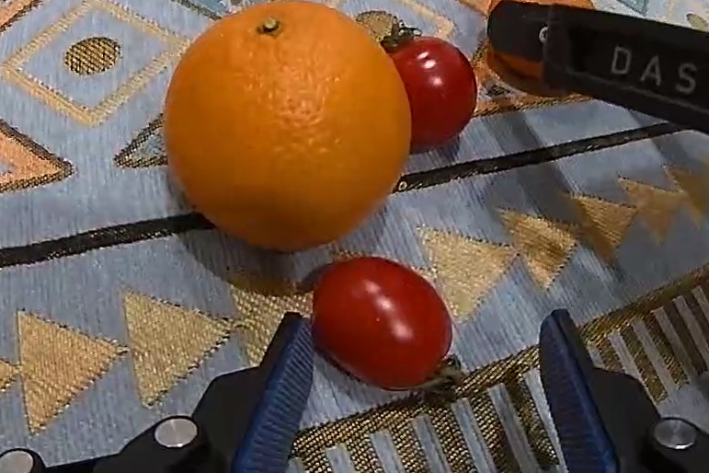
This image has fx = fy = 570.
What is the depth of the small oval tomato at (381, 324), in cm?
12.6
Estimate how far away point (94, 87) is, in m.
0.148
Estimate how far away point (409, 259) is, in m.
0.151
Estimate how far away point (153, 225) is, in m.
0.132
